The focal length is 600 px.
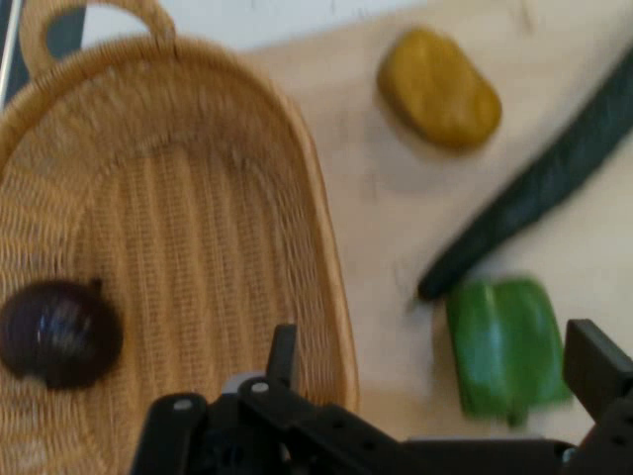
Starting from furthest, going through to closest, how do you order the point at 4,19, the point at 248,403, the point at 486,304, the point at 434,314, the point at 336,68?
the point at 4,19
the point at 336,68
the point at 434,314
the point at 486,304
the point at 248,403

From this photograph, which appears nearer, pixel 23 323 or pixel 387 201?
pixel 23 323

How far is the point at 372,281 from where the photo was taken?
1.379 feet

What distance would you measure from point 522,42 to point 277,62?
0.599ft

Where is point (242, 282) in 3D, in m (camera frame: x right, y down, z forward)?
(-0.054, 0.034, 0.438)

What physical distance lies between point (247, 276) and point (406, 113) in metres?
0.16

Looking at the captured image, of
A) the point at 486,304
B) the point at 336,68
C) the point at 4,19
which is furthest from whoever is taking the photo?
the point at 4,19

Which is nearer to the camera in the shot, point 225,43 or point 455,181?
point 455,181

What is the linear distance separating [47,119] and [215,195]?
0.427 ft

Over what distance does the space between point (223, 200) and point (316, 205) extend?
0.12 m

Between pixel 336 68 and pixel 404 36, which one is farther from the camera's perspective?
pixel 336 68

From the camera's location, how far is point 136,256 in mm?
460

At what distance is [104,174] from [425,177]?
24.8 cm

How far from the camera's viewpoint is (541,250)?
390mm

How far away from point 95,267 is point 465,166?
0.29 m

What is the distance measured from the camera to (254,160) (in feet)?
1.49

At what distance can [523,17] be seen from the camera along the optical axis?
0.44 meters

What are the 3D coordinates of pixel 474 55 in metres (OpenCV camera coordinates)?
(0.114, -0.132, 0.437)

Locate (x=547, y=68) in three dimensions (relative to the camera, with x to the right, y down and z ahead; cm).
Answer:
(16.1, -11.8, 42.3)

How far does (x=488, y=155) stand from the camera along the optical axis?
1.372 ft

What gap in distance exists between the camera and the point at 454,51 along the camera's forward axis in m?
0.39

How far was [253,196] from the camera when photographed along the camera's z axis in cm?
45.2

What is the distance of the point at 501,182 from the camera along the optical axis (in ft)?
1.35
